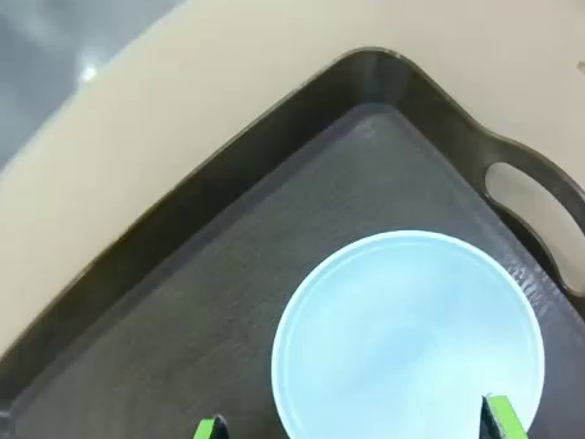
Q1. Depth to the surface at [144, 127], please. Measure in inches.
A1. about 12.2 in

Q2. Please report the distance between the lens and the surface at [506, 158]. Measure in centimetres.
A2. about 21.8 cm

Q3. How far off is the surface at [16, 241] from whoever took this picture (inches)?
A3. about 12.5 in

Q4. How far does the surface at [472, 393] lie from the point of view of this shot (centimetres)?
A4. about 17.8 cm

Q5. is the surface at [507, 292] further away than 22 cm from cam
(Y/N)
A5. N

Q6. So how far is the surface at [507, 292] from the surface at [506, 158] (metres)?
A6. about 0.079 m

